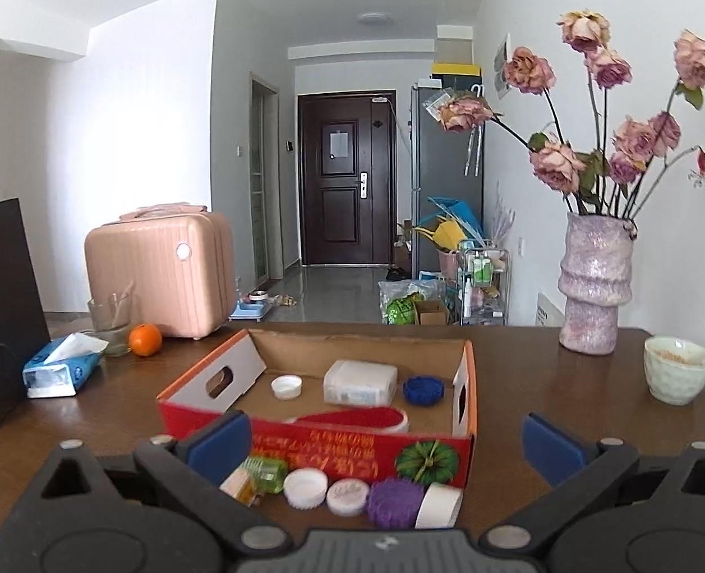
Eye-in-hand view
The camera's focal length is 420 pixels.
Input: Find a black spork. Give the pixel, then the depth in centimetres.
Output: I don't see the black spork anywhere in the frame.
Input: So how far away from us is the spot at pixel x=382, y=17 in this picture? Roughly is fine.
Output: About 340 cm
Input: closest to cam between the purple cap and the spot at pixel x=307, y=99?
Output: The purple cap
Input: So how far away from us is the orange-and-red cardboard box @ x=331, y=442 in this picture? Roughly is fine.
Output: About 36 cm
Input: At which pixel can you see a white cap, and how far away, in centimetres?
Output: x=306, y=490, 35 cm
